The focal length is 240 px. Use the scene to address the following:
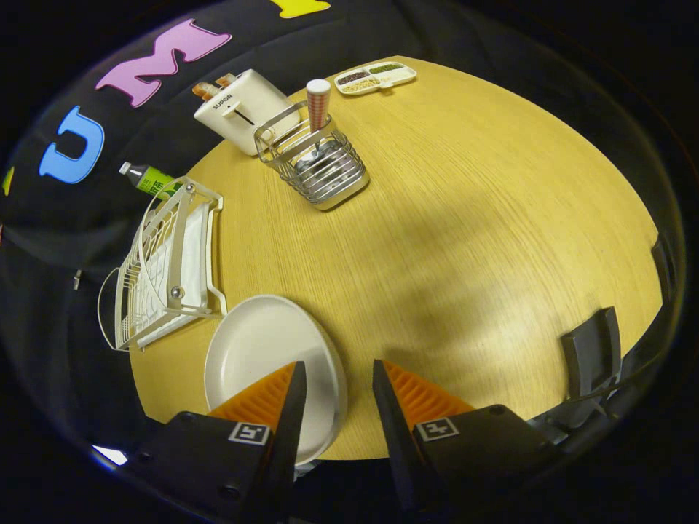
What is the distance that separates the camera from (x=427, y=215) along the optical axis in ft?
0.663

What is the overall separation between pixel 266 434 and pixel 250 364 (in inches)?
7.31

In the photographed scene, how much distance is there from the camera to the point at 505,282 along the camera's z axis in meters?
0.155

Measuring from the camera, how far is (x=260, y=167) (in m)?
0.356

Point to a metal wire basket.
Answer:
[315, 164]

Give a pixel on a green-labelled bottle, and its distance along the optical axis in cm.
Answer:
[148, 177], 33.5 cm

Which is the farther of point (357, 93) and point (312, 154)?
point (357, 93)

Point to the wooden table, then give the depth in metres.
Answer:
[464,240], 0.181 metres

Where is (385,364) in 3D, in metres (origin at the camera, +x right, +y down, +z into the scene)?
(0.023, 0.071, 0.132)

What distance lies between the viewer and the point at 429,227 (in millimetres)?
198

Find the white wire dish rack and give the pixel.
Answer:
(165,269)

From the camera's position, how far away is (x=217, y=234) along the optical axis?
34.2 centimetres

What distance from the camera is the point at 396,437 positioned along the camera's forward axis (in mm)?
65

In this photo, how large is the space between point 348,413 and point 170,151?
847 millimetres

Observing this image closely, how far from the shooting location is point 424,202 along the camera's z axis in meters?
0.207

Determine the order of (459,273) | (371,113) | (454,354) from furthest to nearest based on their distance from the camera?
(371,113), (459,273), (454,354)

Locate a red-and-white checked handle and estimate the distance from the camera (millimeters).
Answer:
(318, 102), 112 millimeters

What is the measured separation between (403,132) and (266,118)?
0.708ft

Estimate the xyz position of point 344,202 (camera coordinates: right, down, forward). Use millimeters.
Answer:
(-5, -73, 247)

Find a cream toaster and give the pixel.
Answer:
(235, 108)

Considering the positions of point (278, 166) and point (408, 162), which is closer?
point (278, 166)

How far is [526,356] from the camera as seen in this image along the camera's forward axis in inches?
4.98

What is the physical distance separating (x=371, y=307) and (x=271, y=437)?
0.483 feet
